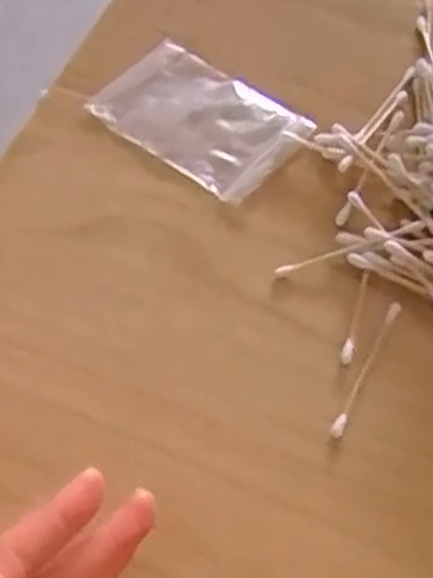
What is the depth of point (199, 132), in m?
0.410
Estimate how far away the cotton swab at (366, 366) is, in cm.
34.8
